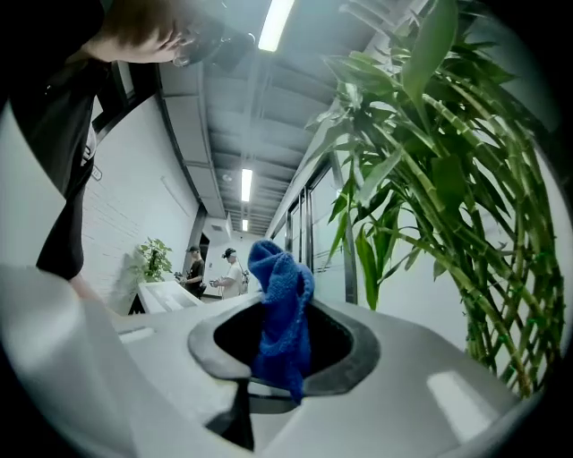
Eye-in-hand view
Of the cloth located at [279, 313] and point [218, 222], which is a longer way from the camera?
point [218, 222]
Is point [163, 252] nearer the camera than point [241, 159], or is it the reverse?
point [163, 252]
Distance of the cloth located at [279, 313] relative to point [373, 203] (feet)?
roughly 1.1ft
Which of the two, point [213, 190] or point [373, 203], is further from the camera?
point [213, 190]
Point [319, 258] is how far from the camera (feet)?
roughly 5.0ft
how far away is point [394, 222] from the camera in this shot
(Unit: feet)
roughly 1.0ft
